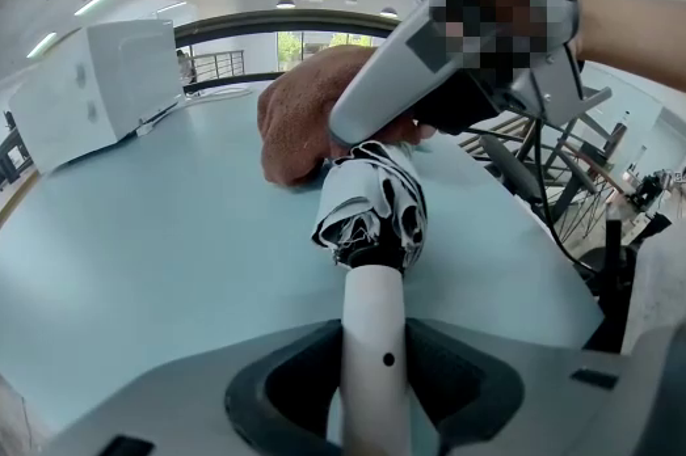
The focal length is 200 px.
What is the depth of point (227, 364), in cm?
9.4
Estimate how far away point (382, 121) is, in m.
0.09
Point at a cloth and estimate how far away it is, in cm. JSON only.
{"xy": [301, 121], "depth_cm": 10.5}
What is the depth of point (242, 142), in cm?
25.4
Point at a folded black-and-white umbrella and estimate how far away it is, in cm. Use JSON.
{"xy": [377, 212], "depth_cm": 10.2}
